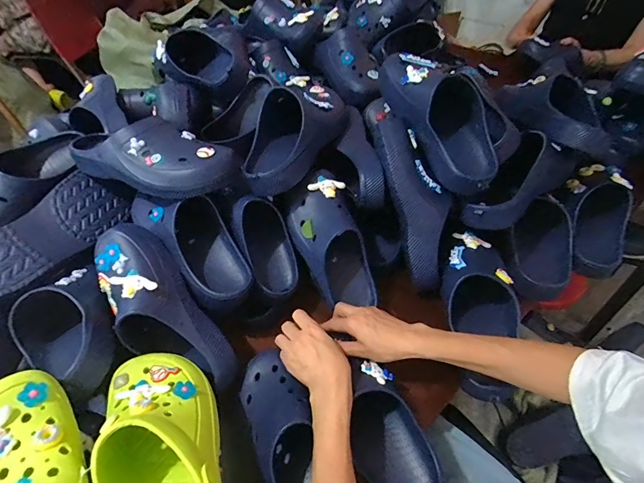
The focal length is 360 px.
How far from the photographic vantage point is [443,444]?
566 mm

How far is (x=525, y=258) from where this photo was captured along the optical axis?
74.6 cm

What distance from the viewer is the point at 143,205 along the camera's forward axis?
615mm

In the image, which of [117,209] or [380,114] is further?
[380,114]

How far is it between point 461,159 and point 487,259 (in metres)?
0.178

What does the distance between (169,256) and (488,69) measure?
45.41 inches

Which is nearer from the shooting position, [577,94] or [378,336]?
[378,336]

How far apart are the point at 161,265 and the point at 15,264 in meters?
0.216

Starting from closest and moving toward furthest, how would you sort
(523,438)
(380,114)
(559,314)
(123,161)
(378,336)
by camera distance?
(378,336), (123,161), (380,114), (523,438), (559,314)

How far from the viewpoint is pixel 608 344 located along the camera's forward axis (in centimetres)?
110.4

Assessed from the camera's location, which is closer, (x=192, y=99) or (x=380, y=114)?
(x=380, y=114)

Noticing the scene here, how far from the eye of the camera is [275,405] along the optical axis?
0.480m

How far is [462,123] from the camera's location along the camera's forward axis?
1.875 feet

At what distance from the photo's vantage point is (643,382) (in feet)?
1.160

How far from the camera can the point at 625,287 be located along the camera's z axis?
1081mm

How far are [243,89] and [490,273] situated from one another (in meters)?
0.586

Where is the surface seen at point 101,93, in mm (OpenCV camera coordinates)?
(-436, -292, 716)

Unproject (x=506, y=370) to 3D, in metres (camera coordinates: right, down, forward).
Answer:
(0.222, 0.155, 0.437)

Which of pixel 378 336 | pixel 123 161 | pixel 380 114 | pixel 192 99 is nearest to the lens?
pixel 378 336

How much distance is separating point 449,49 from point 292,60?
59.4cm

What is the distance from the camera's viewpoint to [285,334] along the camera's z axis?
1.684 feet

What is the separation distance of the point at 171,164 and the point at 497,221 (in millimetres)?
511

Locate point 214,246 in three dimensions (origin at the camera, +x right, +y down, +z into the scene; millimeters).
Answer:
(-176, 8, 593)
